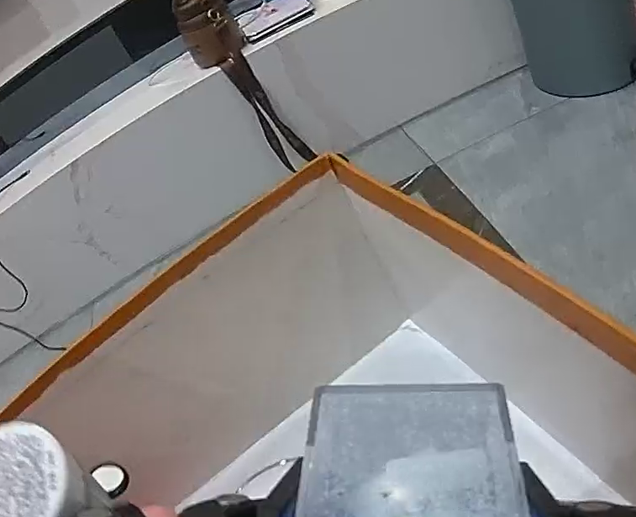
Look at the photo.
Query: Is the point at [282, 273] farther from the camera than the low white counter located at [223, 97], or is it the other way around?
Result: The farther one is the low white counter located at [223, 97].
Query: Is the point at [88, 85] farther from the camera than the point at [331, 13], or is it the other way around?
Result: The farther one is the point at [88, 85].
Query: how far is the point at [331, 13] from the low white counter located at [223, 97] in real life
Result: I get 26 cm.
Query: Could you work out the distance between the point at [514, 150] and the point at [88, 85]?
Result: That's roughly 99 cm.
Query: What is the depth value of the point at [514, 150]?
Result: The point at [514, 150] sits about 111 cm away.
